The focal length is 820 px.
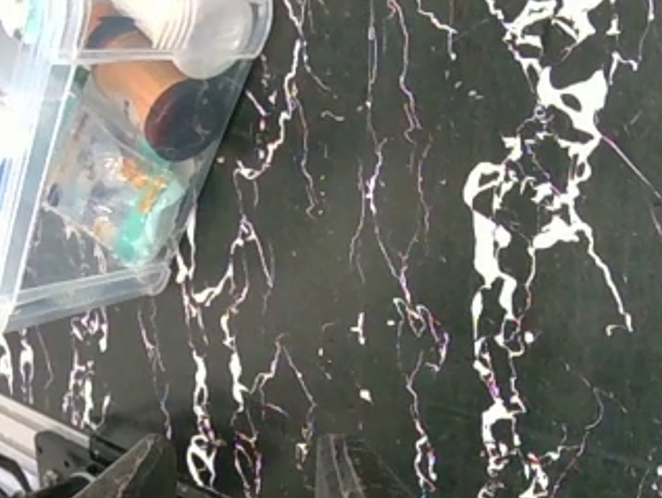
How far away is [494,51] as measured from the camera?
33.9cm

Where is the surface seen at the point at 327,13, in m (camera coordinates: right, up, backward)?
(-0.002, 0.106, -0.392)

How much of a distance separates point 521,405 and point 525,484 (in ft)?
0.12

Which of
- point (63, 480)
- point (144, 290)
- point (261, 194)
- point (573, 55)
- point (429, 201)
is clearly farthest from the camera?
point (63, 480)

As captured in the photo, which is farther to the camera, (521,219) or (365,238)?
(365,238)

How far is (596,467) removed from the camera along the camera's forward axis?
33.1 centimetres

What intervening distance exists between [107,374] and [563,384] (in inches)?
13.58

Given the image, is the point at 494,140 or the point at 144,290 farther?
the point at 144,290

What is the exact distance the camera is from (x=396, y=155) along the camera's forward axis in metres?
0.38

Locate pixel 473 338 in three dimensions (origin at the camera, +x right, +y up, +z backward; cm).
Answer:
(6.3, -4.0, -36.2)

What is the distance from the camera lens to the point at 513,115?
33.7 centimetres

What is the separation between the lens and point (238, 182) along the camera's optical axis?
0.45 m

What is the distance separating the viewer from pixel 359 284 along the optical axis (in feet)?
1.32

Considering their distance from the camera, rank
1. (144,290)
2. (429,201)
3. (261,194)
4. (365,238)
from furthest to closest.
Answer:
(144,290) > (261,194) > (365,238) > (429,201)

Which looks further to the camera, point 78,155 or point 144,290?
point 144,290

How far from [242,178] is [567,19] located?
0.627ft

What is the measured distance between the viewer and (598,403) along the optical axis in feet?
1.07

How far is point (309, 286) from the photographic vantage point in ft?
1.39

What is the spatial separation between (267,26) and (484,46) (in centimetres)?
11.9

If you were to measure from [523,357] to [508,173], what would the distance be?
0.250 ft

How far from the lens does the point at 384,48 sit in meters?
0.37

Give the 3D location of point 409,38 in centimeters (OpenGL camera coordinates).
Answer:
(3.3, 8.8, -36.4)

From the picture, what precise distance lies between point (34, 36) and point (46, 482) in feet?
1.39
